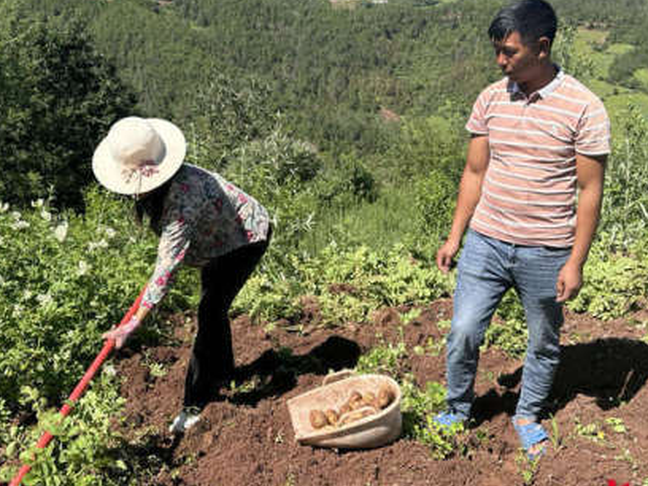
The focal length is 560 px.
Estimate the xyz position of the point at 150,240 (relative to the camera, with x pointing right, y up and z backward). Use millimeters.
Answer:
(-1618, 28, -5120)

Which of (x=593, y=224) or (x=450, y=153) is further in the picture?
(x=450, y=153)

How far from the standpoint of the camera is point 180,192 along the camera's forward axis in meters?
2.85

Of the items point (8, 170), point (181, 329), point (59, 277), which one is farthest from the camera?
point (8, 170)

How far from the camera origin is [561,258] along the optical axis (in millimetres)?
2768

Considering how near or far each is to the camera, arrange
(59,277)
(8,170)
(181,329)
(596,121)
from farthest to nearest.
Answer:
(8,170)
(181,329)
(59,277)
(596,121)

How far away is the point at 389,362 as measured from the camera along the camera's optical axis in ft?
13.5

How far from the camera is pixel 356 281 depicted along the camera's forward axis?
17.4 feet

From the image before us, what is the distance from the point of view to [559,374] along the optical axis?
388 cm

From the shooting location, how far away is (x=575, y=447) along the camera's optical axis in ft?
10.6

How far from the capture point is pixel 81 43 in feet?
91.4

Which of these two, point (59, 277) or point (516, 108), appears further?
point (59, 277)

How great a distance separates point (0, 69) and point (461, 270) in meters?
23.8

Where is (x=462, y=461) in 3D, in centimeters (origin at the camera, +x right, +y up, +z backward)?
(75, -119, -322)

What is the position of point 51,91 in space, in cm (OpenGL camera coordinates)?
(-1331, 740, -2611)

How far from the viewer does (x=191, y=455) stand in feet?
11.1

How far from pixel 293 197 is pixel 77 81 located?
25174mm

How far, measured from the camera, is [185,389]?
367cm

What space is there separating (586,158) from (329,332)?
8.79 ft

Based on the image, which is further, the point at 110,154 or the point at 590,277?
the point at 590,277

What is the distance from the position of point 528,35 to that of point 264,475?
2.62m

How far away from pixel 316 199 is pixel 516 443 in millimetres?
6209

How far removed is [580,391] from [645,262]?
6.79 ft
